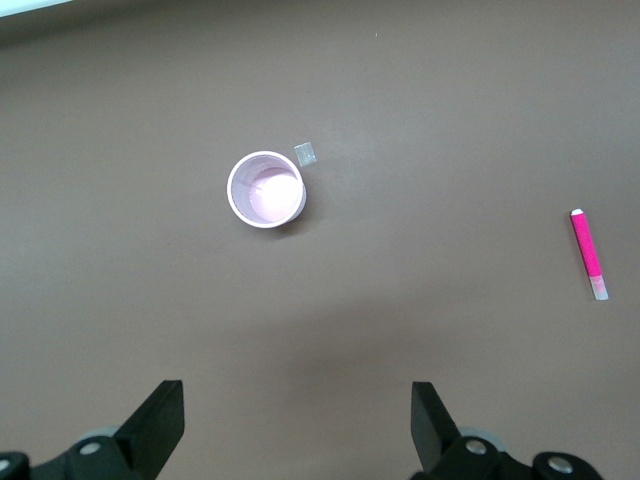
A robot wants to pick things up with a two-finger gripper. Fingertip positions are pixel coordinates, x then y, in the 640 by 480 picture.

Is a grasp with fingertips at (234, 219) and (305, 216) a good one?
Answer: Yes

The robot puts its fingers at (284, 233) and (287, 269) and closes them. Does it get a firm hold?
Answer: No

